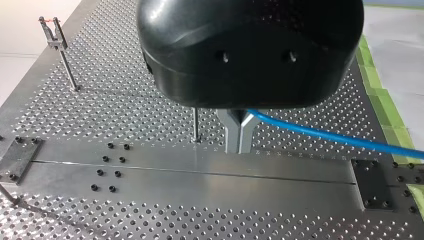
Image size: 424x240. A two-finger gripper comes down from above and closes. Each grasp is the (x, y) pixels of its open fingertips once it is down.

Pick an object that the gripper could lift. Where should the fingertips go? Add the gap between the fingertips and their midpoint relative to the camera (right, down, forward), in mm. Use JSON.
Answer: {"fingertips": [[38, 34], [67, 28]], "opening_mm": 51, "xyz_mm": [-302, -183, 567]}

